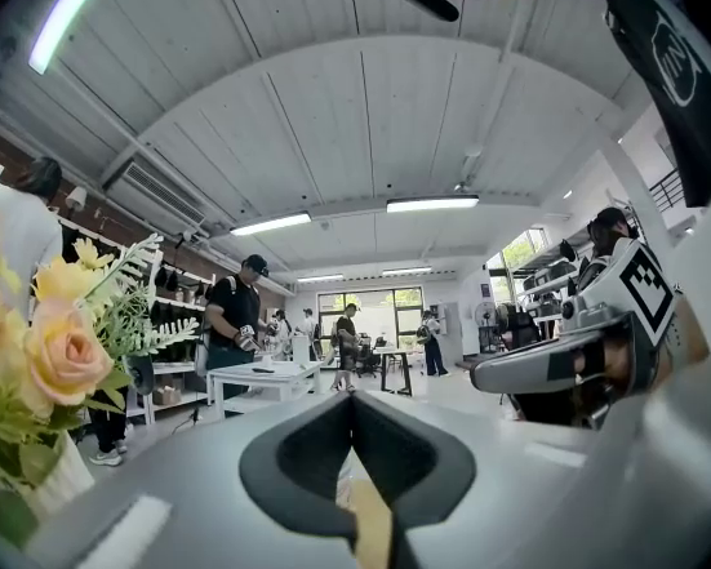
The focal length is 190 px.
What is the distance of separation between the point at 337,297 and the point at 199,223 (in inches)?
133.76

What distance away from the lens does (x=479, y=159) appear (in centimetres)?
198.0

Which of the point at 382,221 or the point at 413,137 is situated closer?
the point at 413,137

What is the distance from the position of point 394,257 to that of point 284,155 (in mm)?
3223

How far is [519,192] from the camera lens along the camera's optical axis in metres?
2.46

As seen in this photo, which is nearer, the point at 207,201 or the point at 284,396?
the point at 284,396

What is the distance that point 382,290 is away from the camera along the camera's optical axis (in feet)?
16.14

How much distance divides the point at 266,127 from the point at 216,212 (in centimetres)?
144.3

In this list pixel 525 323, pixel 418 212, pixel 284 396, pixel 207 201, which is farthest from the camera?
pixel 418 212

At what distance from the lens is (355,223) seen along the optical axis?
131.52 inches

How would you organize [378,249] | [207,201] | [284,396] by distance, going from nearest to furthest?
[284,396]
[207,201]
[378,249]

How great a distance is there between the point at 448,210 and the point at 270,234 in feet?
10.42

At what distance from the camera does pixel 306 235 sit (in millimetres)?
3588

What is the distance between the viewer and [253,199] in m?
2.48

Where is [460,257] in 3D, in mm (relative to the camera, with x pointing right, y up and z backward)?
(2482, 665, -4318)

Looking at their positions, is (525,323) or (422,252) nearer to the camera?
(525,323)

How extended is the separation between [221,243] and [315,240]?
6.285 ft

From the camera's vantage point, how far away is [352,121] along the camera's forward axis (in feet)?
5.25

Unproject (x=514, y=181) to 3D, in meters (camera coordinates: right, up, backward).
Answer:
(2.328, 1.550, -2.248)

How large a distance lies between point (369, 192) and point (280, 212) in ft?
4.56

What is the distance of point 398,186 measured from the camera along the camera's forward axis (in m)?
2.52

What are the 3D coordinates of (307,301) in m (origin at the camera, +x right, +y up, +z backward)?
(-1.249, -0.434, -4.963)

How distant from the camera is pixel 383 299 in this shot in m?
4.89
